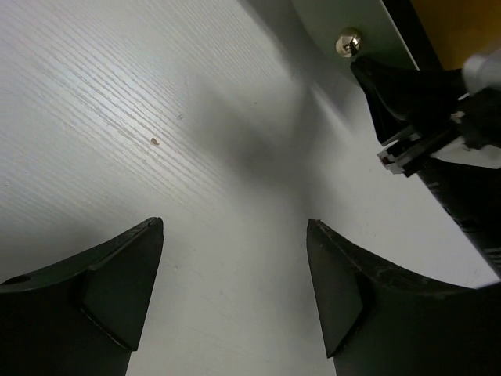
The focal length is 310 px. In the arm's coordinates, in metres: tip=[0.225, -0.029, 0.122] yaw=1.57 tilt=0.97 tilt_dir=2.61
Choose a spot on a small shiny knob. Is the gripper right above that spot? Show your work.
Small shiny knob: pixel (348, 42)
Going straight down, the gripper lands at: (153, 200)
Error right in the picture ≈ 0.143 m
Error up in the picture ≈ 0.130 m
Picture right, in the arm's axes = (cos(yaw), sin(yaw)) = (cos(1.57), sin(1.57)) = (0.001, 1.000)
Picture up, in the arm's axes = (-sin(yaw), cos(yaw)) = (-1.000, 0.001)
Move = error right × picture right + error up × picture up = 0.143 × (0.001, 1.000) + 0.130 × (-1.000, 0.001) = (-0.130, 0.143) m
Goal = tip + move = (0.225, -0.029) + (-0.130, 0.143) = (0.095, 0.114) m
Length of the move = √((-0.130)² + 0.143²) = 0.193 m
Lined up (within 0.02 m)? 0.193 ≥ 0.02, so no
